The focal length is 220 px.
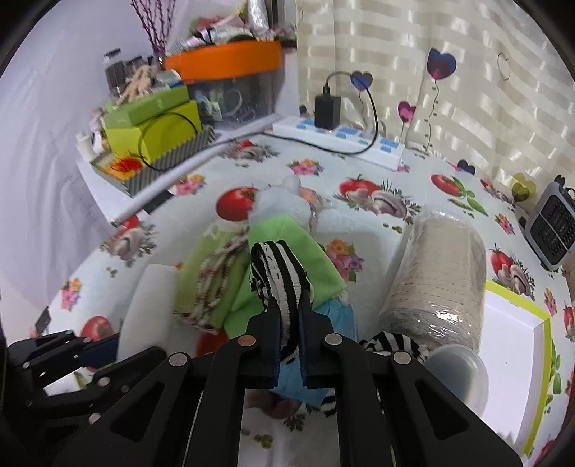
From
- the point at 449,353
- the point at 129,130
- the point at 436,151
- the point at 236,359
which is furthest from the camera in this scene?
the point at 436,151

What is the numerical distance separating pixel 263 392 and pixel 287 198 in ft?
0.530

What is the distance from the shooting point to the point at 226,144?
0.411 meters

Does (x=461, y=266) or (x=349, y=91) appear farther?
(x=349, y=91)

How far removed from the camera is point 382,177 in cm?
31.4

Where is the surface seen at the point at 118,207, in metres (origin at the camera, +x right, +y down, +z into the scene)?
(-0.293, -0.059, 0.301)

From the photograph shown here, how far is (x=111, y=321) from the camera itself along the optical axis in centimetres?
17.0

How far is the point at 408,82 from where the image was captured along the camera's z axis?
29.8 cm

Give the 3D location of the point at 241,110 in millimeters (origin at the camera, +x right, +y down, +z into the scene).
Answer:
(-106, -313, 456)

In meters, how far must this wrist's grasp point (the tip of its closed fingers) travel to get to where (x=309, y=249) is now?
0.056

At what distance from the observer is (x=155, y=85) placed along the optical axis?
459 mm

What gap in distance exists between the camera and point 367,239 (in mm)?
232

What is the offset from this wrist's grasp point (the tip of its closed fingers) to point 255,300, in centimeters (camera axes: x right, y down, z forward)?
(-2.6, 1.2, 4.6)

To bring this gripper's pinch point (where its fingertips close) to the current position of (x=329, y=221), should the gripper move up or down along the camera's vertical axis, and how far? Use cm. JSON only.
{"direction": "up", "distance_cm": 6.0}

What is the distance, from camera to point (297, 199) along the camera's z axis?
19.4cm

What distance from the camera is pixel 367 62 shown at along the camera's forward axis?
308mm

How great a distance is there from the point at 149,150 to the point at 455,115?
0.578 metres

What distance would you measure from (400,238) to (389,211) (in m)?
0.047

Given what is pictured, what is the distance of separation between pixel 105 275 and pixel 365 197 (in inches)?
14.11

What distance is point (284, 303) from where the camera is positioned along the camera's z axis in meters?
0.106

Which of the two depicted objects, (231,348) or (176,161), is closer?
(231,348)

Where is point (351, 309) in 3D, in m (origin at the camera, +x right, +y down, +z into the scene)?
(0.048, 0.050, 0.154)

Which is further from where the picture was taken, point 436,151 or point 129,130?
point 436,151

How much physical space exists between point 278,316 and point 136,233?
0.860 ft

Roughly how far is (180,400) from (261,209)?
0.158 metres

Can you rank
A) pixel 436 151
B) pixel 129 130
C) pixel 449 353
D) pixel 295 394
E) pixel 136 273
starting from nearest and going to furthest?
pixel 449 353 → pixel 295 394 → pixel 136 273 → pixel 129 130 → pixel 436 151

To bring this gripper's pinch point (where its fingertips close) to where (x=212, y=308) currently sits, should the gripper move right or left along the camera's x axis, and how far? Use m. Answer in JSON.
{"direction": "left", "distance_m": 0.058}
